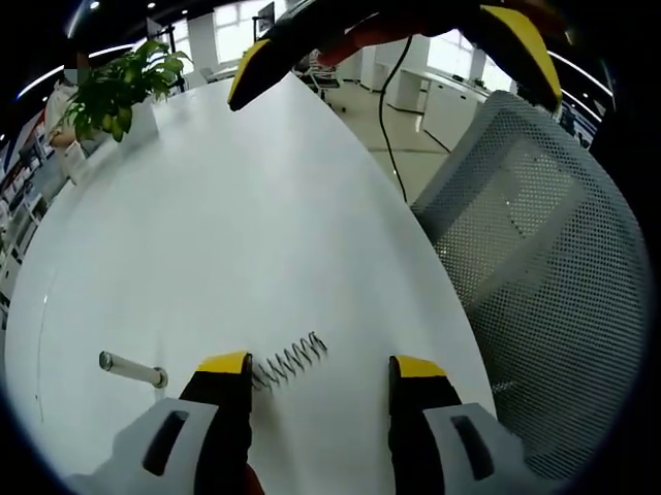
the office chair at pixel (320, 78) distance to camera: 74.6 in
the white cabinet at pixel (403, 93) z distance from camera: 99.2 in
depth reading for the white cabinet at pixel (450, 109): 65.2 in
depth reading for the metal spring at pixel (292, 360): 5.0 in
